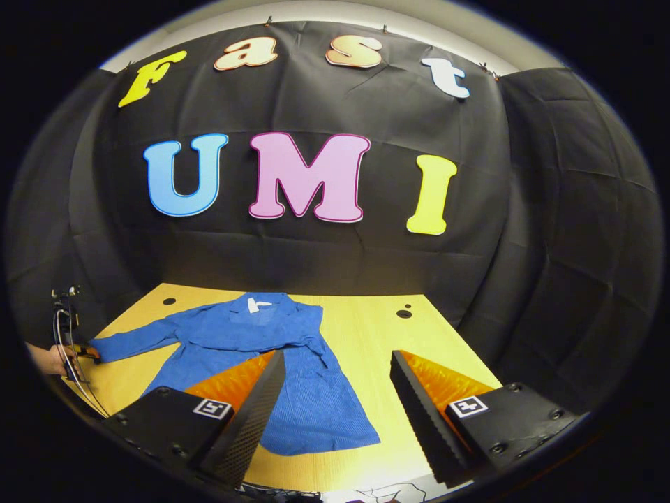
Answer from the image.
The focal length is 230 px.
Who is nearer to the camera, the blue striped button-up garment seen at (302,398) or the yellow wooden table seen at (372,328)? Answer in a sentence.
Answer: The blue striped button-up garment is nearer.
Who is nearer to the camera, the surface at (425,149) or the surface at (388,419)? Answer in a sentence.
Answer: The surface at (388,419) is nearer.
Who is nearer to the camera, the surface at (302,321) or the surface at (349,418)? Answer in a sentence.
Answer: The surface at (349,418) is nearer.
